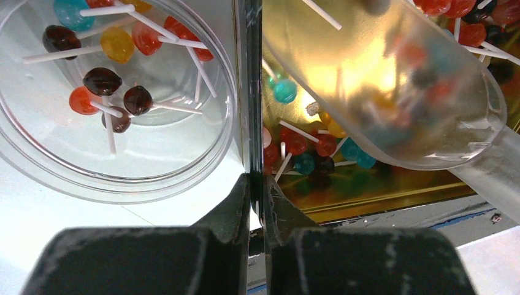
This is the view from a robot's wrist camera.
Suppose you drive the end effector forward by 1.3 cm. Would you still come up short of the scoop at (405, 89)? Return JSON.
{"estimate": true}
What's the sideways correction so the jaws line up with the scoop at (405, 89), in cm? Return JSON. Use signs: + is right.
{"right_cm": 8}
